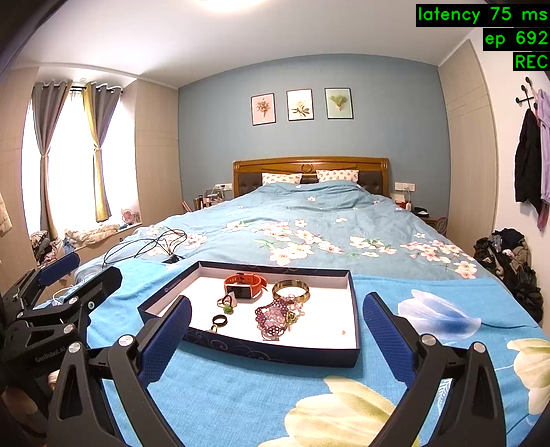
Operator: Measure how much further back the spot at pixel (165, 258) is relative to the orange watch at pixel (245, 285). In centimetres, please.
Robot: 44.1 cm
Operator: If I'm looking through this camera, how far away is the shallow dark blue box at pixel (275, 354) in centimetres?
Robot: 20.2 cm
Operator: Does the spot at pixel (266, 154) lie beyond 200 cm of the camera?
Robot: yes
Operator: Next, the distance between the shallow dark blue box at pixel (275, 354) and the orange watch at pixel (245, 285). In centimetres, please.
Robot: 14.2 cm
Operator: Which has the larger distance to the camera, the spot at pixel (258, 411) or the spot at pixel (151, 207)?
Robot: the spot at pixel (151, 207)
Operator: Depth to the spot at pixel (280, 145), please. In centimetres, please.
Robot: 228.7 cm
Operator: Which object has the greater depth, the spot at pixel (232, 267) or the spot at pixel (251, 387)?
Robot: the spot at pixel (232, 267)
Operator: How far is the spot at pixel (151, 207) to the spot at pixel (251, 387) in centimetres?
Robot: 271.7 cm
